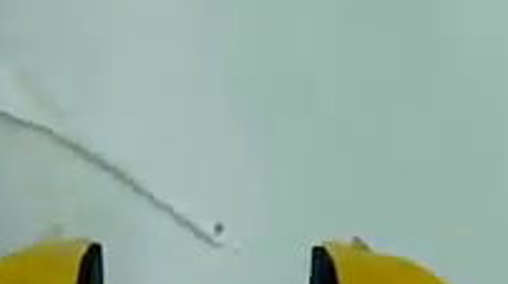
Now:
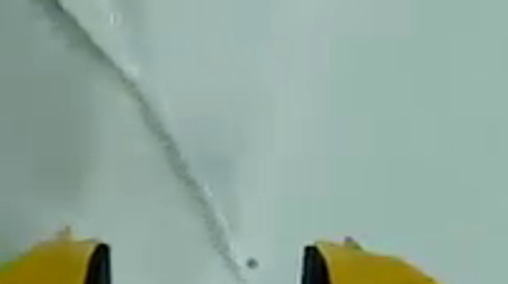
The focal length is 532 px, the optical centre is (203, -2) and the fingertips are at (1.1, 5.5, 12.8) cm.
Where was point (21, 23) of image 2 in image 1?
out of view
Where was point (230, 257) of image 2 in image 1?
[201, 232]
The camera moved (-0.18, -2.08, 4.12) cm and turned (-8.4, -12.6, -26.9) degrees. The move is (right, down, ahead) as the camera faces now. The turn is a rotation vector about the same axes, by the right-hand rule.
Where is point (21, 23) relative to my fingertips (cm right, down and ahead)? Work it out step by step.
Same point in image 1: out of view, so can't triangulate
Depth by eye ≈ 13.6 cm
Right of the camera ≈ -4.9 cm
Down from the camera ≈ 0.7 cm
From the fingertips = (right, down, depth) − fingertips = (-4.9, 0.7, 13.6) − (1.1, 5.5, 12.8) = (-6.0, -4.8, 0.8) cm
Would closing now pinch that exact spot? no
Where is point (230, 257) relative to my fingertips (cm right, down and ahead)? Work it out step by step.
Same point in image 1: (201, 232)
Lens distortion: noticeable, but triangulation still works here
Corrected for the turn = (201, 232) rotated by (8.4, 12.6, 26.9) degrees = (228, 148)
Shift in y = 148 − 257 = -109 px
Pixels from centre = 148 − (-2) = 150 px
Depth = (focal length × move down − pixels from centre × move ahead) / shift = (532 × (-2.08) − 150 × 4.12) / (-109) = (-1106.56 − 618) / (-109) = -1724.56 / (-109) = 15.8 cm
Right of the camera ≈ 0.9 cm
Down from the camera ≈ 8.4 cm
From the fingertips = (right, down, depth) − fingertips = (0.9, 8.4, 15.8) − (1.1, 5.5, 12.8) = (-0.2, 2.9, 3.0) cm
Would closing now pinch that exact spot? no
